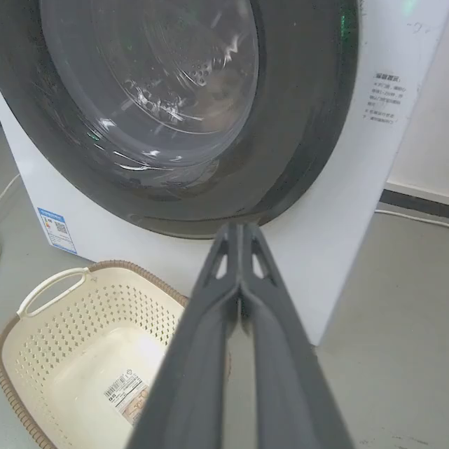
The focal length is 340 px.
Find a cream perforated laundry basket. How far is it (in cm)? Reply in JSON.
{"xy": [79, 350], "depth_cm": 60.2}
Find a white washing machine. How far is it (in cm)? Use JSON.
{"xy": [203, 85], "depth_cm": 44.7}
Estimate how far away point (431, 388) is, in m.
0.590
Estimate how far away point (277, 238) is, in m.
0.490
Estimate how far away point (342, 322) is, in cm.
68.8
